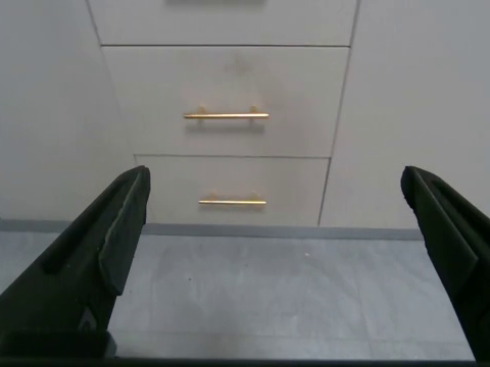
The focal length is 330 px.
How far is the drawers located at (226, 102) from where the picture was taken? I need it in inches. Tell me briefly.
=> In camera coordinates, the drawers located at (226, 102) has a depth of 24.2 in.
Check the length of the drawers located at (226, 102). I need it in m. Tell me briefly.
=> Tip to tip, the drawers located at (226, 102) measures about 0.401 m.
